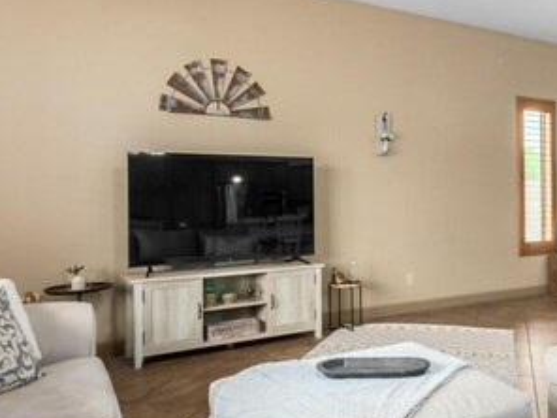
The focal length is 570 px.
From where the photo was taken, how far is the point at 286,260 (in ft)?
15.3

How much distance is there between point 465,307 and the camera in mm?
5443

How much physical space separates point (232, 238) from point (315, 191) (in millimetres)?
845

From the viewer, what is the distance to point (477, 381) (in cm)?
213

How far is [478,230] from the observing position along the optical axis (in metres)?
5.59

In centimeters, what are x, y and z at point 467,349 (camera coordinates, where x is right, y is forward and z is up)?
(139, 408, -102)

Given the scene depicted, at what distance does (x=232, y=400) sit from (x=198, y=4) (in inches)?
125

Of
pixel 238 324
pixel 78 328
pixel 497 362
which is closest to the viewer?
pixel 78 328

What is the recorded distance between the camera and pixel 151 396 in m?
3.62

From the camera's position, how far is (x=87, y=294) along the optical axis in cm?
427

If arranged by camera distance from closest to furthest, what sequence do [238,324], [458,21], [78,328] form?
[78,328]
[238,324]
[458,21]

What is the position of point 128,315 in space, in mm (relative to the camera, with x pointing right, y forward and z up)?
(-983, 4283, -710)

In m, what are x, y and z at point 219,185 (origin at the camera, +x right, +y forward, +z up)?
(-0.41, 4.35, 0.19)

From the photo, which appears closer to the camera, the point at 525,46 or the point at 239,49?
the point at 239,49

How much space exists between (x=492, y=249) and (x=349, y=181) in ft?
6.05

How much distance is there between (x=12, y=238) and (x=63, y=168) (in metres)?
0.53

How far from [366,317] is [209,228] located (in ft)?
5.47

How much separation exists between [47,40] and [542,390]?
384cm

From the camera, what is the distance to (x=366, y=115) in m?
5.02

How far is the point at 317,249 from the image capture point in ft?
16.2

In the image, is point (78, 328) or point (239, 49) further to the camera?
point (239, 49)

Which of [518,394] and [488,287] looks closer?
[518,394]

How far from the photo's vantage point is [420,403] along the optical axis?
1.95 meters
